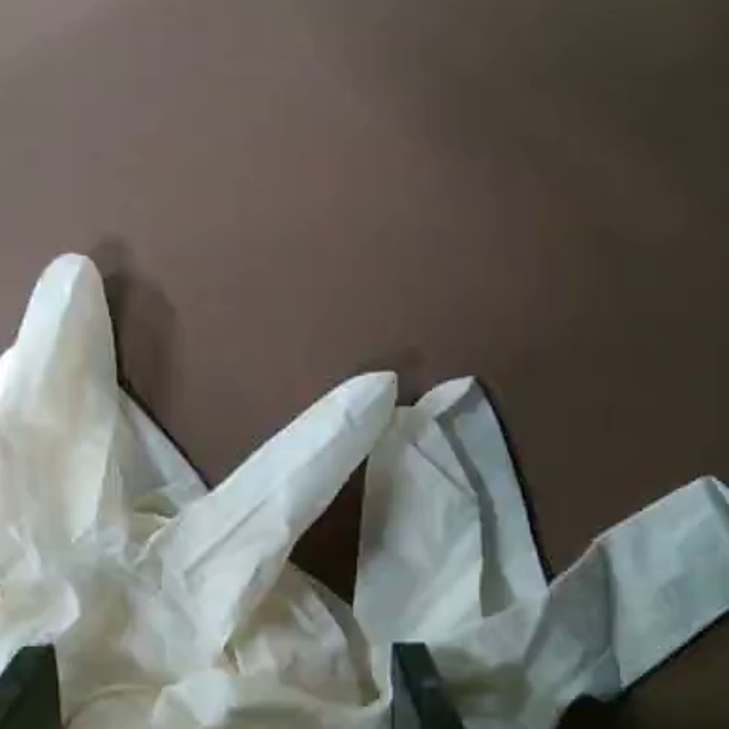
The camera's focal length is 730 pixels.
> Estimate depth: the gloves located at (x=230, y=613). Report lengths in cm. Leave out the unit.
14.4
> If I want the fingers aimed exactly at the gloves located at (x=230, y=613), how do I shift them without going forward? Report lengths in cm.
right by 0.1, up by 1.5
